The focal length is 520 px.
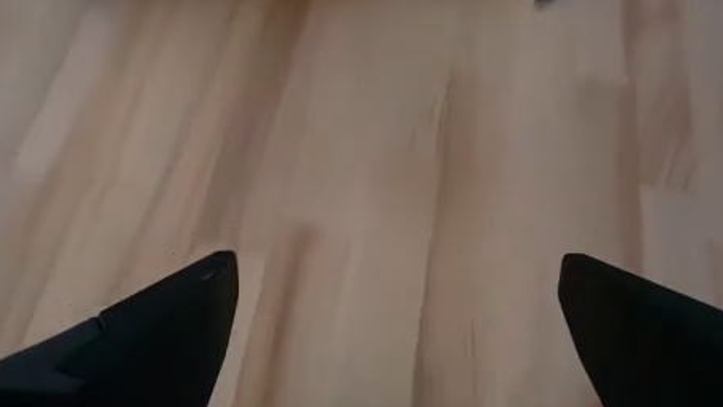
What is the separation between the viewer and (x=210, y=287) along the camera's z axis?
0.294 feet

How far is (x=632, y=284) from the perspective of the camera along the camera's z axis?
89 mm

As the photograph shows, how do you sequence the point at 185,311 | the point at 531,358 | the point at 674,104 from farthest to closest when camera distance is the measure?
the point at 674,104
the point at 531,358
the point at 185,311

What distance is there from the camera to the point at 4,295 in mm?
274

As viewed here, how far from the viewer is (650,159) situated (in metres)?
0.366

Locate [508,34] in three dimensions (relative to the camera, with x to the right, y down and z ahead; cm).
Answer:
(11.3, -13.0, 39.4)

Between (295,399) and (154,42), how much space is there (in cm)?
25.0

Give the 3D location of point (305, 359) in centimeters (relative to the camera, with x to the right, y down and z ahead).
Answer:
(-3.0, 8.4, 28.3)

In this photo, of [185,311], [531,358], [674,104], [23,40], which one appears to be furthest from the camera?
[674,104]

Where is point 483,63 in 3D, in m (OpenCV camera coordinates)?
(0.090, -0.103, 0.379)

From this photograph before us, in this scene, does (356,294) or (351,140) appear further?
(351,140)

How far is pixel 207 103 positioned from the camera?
13.25 inches

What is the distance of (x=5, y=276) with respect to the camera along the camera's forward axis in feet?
0.912

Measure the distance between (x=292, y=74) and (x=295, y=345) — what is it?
0.590ft

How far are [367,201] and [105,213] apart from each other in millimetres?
155

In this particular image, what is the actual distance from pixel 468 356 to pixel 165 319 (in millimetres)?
248

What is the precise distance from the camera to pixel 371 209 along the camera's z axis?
32.3cm

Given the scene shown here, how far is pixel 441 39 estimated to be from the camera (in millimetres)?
383

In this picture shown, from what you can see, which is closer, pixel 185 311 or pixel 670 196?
pixel 185 311

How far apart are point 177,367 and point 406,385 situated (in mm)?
226

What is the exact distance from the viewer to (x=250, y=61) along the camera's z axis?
353 mm

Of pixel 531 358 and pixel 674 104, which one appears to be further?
pixel 674 104

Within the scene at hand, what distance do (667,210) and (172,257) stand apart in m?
0.321
